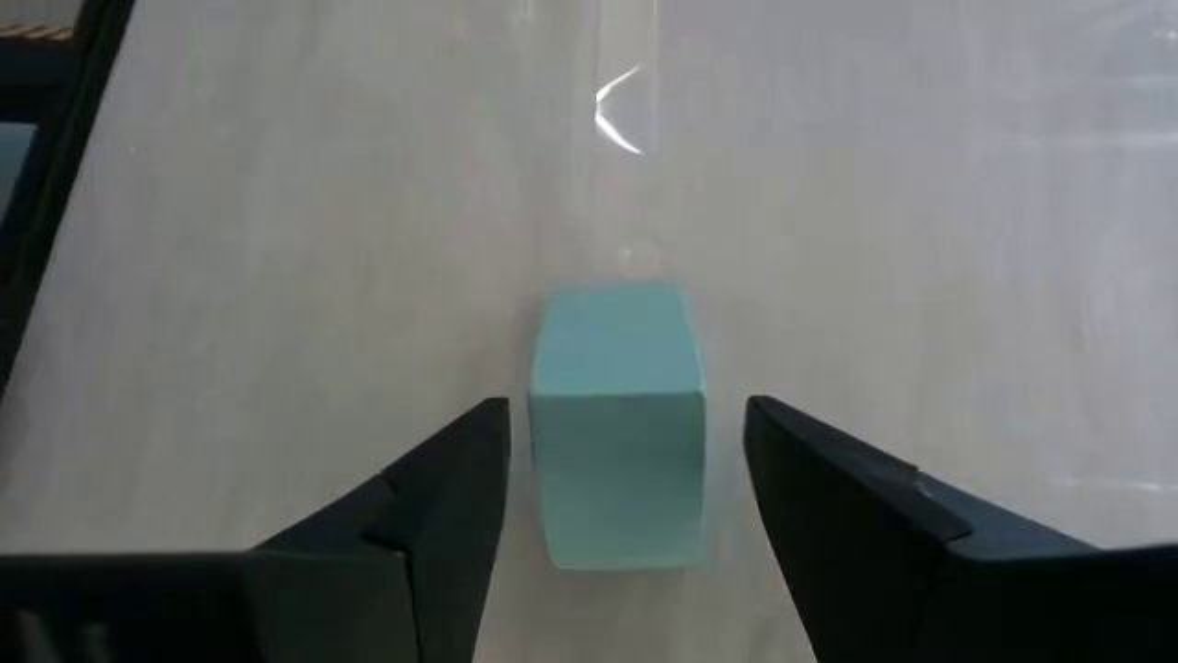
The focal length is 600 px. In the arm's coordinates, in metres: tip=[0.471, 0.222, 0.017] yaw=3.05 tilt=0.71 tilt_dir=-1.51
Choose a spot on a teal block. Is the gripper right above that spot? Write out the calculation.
Teal block: pixel (619, 422)
Going straight down, the gripper lands at: (643, 428)
Offset right in the image ≈ -0.003 m
Offset up in the image ≈ 0.001 m
Image right, in the arm's axes = (cos(yaw), sin(yaw)) = (cos(3.05), sin(3.05)) = (-0.996, 0.091)
Image up, in the arm's axes = (-sin(yaw), cos(yaw)) = (-0.091, -0.996)
Move = offset right × image right + offset up × image up = -0.003 × (-0.996, 0.091) + 0.001 × (-0.091, -0.996) = (0.003, -0.001) m
Goal = tip + move = (0.471, 0.222) + (0.003, -0.001) = (0.474, 0.221) m
Distance to move = √(0.003² + (-0.001)²) = 0.003 m
Lined up (within 0.02 m)? 0.003 < 0.02, so yes
